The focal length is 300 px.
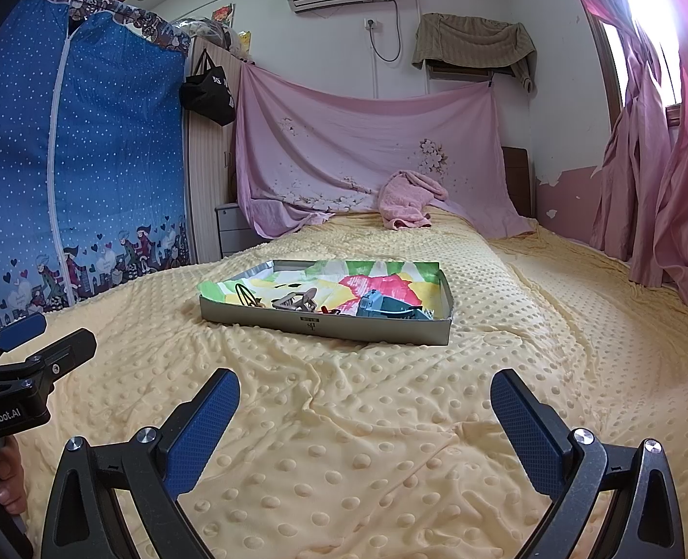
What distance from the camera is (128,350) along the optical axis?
0.294m

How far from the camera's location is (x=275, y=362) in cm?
29.9

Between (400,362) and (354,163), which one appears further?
(354,163)

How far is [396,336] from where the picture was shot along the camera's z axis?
332 mm

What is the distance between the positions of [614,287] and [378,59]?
1913 millimetres

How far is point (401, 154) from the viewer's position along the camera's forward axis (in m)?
1.694

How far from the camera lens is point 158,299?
0.452 metres

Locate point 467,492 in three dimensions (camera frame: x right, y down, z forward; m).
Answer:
(0.077, 0.136, 0.143)

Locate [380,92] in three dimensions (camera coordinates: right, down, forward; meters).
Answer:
(0.221, -1.245, 1.691)

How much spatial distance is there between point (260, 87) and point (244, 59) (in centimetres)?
34.7

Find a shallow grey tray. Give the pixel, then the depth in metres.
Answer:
[321, 326], 0.351 metres

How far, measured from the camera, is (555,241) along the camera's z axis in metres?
1.106

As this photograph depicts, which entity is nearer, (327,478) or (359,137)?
(327,478)

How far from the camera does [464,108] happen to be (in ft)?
5.172

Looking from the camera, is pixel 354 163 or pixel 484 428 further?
pixel 354 163

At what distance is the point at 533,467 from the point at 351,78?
2.145m

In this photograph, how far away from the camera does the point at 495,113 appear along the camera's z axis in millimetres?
1528

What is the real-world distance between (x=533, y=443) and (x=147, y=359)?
360 mm
